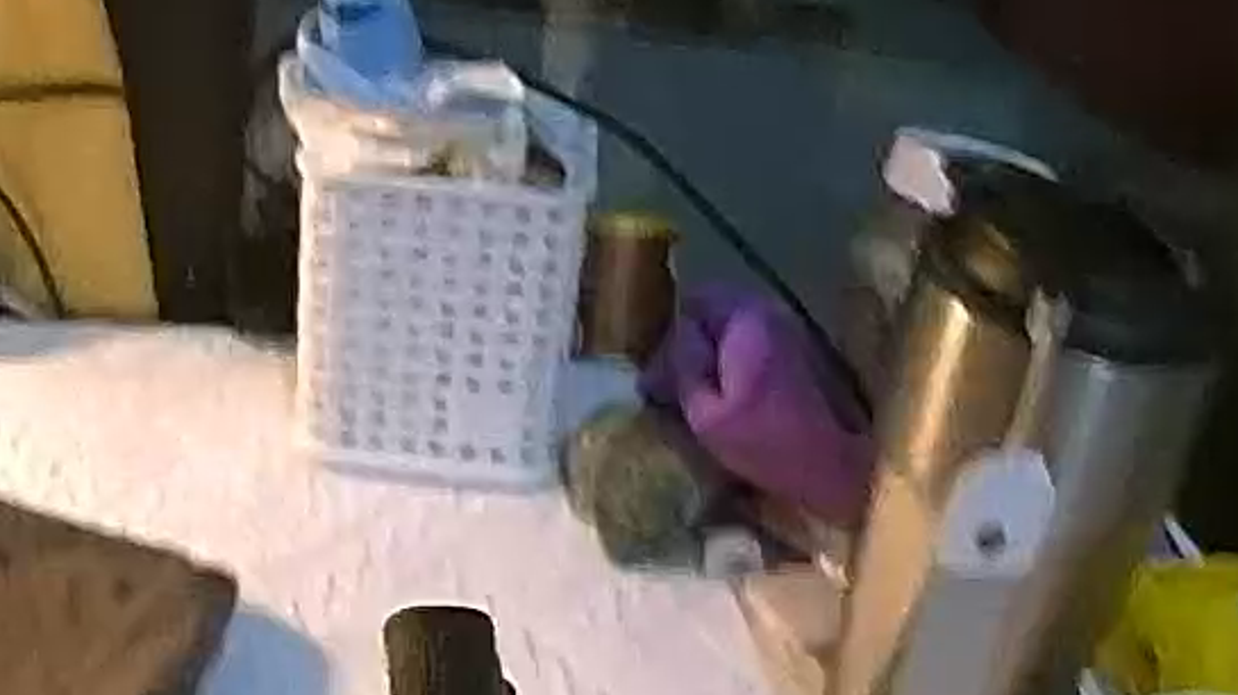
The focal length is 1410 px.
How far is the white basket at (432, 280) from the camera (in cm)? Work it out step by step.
Physical span ~ 9.3 cm
Edges: (298, 286), (575, 293)
Span in the image = sqrt((575 - 298)**2 + (293 - 286)**2) = 277 px
Distance = focal length * physical span / span in the image = 1410 * 9.3 / 277 = 47.3 cm
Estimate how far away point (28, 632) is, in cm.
39.8
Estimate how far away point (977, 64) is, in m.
0.664
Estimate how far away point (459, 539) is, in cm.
47.3
